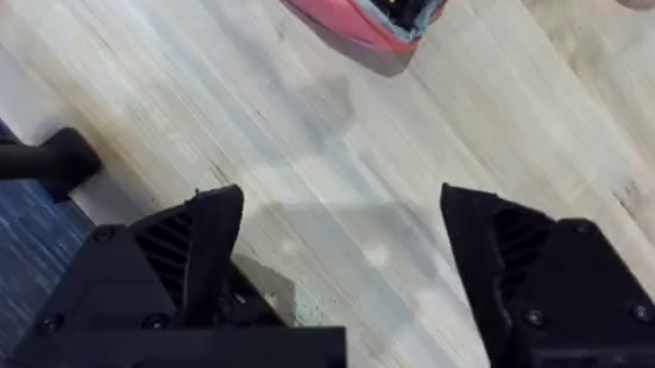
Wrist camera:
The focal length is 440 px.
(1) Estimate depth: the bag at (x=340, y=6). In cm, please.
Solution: Roughly 34.1 cm from the viewpoint.
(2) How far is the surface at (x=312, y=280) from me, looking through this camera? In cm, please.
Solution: The camera is 41.6 cm from the surface at (x=312, y=280).
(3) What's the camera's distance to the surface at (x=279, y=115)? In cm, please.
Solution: The surface at (x=279, y=115) sits about 40.6 cm away.
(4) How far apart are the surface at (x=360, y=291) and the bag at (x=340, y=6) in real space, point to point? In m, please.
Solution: Around 0.258 m, point to point.
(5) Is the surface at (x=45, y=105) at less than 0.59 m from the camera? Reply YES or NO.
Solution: YES
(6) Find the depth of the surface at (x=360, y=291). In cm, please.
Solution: I'd estimate 42.1 cm.
